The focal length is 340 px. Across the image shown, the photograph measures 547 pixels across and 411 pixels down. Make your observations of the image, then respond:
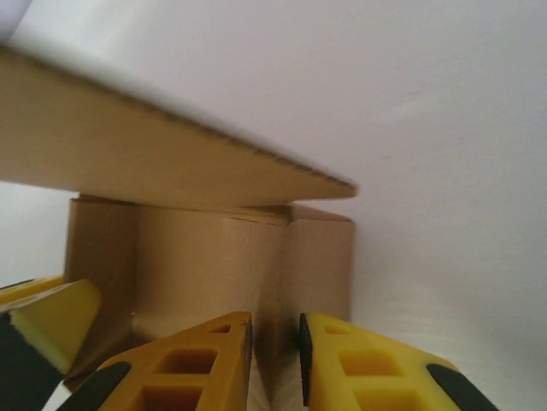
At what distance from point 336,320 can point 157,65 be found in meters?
0.206

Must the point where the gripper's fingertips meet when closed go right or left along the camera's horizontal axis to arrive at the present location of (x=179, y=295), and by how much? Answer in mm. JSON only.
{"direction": "left", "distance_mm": 52}

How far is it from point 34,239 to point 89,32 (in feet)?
0.769

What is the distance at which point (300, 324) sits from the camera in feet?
0.289

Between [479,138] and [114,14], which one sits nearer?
[479,138]

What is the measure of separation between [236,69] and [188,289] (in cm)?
11.5

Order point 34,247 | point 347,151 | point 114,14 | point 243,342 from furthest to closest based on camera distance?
point 34,247 > point 114,14 > point 347,151 > point 243,342

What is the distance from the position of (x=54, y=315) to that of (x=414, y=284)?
154 millimetres

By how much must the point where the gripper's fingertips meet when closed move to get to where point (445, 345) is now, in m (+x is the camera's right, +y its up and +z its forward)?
(0.051, -0.007, 0.006)

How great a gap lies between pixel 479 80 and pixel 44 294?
0.195m

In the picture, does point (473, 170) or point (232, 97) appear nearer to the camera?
point (473, 170)

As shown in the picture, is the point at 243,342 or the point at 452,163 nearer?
the point at 243,342

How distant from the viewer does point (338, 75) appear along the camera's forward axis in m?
0.130

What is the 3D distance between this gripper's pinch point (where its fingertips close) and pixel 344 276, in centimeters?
3.4

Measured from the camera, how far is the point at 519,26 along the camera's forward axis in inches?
3.67

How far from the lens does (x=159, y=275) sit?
188mm

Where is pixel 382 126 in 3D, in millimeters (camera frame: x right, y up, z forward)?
(38, 28, 117)

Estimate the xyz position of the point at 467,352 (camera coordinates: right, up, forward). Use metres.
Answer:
(0.056, -0.043, 0.096)

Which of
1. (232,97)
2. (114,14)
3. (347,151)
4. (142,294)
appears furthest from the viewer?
(114,14)

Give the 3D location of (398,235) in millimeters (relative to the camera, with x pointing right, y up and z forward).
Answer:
(41, -10, 111)

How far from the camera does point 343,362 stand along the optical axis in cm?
7.0

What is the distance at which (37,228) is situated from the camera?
14.67 inches

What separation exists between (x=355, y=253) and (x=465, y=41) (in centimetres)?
7.7

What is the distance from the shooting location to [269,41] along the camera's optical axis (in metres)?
0.155

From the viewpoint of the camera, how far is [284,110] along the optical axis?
0.147 metres

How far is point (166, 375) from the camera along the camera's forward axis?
0.060m

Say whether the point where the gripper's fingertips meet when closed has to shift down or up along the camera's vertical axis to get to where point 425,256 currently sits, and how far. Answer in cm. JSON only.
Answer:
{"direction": "up", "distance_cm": 1.9}
